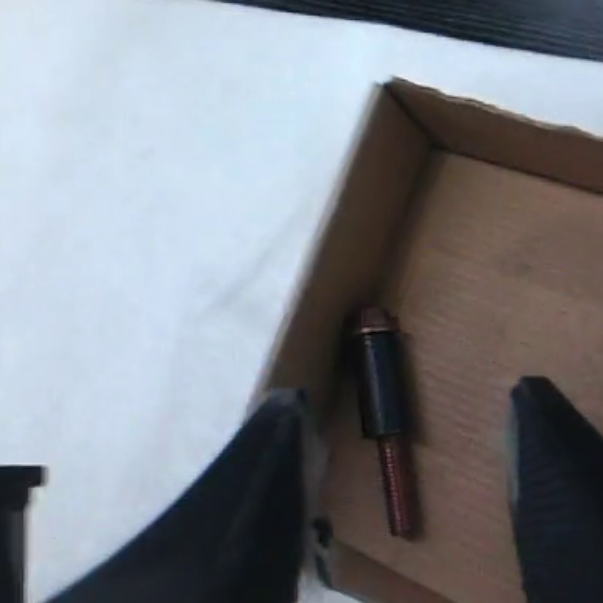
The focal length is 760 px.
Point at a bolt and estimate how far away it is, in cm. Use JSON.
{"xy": [376, 359], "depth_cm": 24.2}
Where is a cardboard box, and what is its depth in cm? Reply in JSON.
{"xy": [528, 246], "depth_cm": 24.8}
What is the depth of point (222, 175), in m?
0.288
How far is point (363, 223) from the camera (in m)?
0.243
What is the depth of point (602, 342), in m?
0.235
